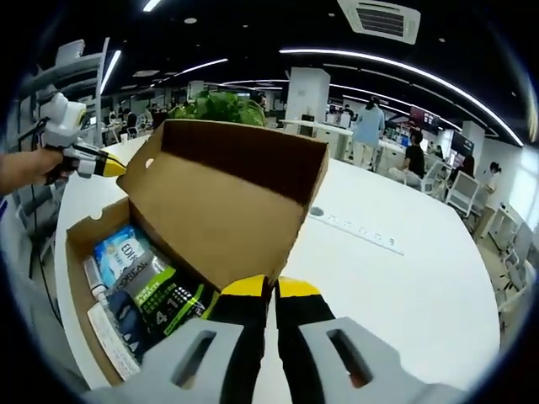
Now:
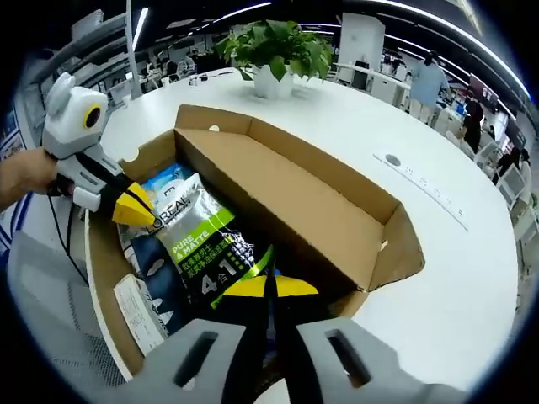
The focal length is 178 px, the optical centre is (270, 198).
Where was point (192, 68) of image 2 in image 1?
[150, 123]
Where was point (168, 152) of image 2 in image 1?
[124, 215]
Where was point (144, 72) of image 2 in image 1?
[106, 120]
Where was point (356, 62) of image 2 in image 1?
[302, 116]
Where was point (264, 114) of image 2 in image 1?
hidden
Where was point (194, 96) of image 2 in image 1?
hidden
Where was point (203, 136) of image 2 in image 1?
[149, 205]
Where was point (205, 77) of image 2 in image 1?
hidden
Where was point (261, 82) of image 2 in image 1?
hidden
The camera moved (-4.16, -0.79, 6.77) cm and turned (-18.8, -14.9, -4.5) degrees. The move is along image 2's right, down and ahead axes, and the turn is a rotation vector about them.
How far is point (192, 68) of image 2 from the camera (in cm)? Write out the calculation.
Same point in image 1: (150, 123)
Lens distortion: too large to triangulate
Depth ≈ 385.7 cm
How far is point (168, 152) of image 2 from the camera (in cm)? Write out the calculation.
Same point in image 1: (124, 215)
Lens distortion: too large to triangulate
Depth ≈ 22.8 cm
